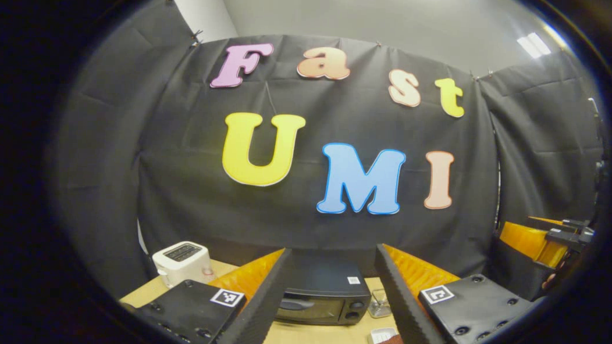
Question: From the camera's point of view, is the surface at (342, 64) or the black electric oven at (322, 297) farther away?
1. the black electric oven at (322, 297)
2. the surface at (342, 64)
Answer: 2

